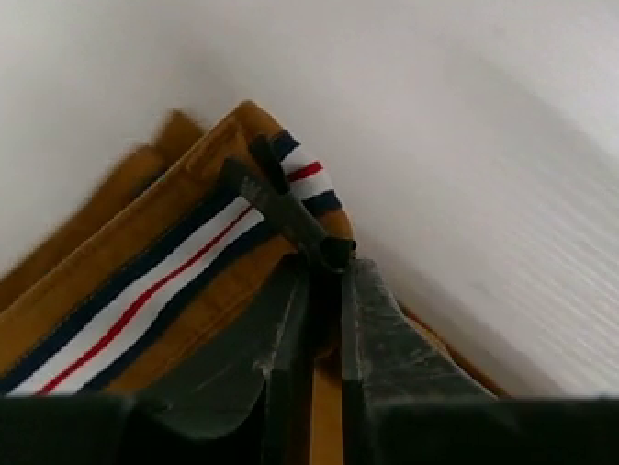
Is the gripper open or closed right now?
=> The gripper looks closed, or very nearly so, with its jaws close together at the fabric.
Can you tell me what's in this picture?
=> A dark gripper is at a piece of brown fabric with navy, white and red stripes, lying on a pale surface.
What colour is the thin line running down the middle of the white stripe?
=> The thin line is red.
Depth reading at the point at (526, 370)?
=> 218 millimetres.
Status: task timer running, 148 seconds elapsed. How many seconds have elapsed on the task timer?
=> The task timer shows 148 seconds elapsed.
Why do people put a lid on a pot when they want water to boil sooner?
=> A lid traps heat and steam, so the water warms up faster.
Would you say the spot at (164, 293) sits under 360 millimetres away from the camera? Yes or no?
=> Yes.
